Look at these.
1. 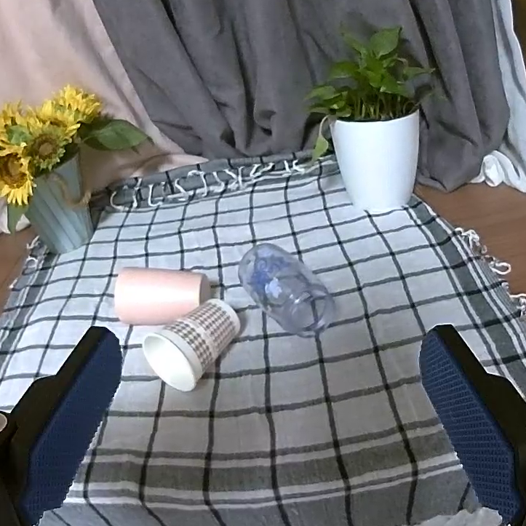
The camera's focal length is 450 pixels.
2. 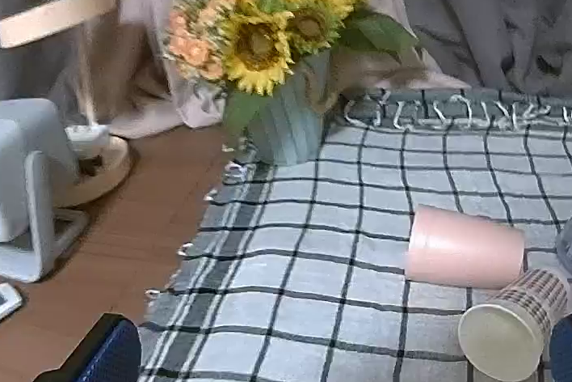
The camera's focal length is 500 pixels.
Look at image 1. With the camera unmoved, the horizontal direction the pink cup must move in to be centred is right.
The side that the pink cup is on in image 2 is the right.
